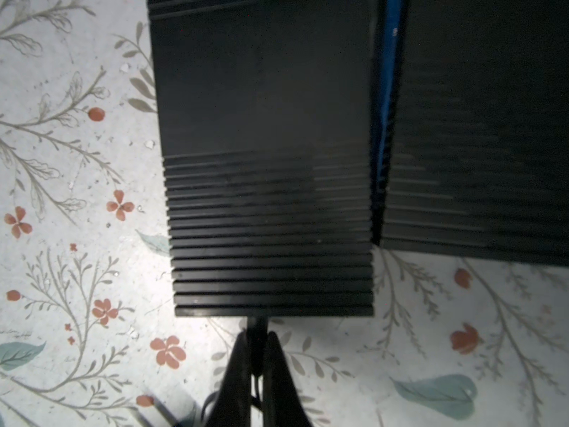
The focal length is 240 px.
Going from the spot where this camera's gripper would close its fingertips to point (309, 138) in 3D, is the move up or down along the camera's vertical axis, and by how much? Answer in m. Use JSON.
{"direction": "up", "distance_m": 0.070}

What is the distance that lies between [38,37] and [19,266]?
10.1cm

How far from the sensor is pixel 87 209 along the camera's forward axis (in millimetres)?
101

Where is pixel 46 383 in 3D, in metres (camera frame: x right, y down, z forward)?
(-0.125, 0.084, 0.113)

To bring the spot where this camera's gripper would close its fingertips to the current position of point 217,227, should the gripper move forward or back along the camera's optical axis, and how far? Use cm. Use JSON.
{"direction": "back", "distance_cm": 1.9}

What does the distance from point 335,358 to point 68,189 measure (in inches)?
5.54

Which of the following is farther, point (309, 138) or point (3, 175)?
point (3, 175)

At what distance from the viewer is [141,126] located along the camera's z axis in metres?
0.096

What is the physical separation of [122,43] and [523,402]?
0.710ft

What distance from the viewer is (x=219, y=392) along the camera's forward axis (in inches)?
2.54

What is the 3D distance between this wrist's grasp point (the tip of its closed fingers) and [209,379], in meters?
0.039

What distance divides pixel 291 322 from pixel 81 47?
14.4 centimetres

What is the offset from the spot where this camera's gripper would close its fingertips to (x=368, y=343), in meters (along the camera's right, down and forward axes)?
(0.047, 0.004, 0.014)

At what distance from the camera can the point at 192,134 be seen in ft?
0.250

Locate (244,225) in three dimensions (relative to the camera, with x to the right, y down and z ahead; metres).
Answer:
(-0.013, 0.004, 0.075)

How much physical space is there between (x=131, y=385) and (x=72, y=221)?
0.081 m

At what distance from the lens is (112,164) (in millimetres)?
98

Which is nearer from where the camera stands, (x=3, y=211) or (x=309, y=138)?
(x=309, y=138)

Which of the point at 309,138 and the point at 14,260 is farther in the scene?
the point at 14,260

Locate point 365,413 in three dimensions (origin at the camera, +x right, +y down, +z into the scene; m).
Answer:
(0.035, 0.083, 0.113)

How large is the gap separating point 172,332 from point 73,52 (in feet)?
0.409

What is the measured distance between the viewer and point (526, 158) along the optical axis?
0.076 meters

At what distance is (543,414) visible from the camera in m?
0.112

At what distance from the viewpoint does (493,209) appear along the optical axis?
0.077 m

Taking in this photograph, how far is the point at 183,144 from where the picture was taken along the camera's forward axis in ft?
0.251
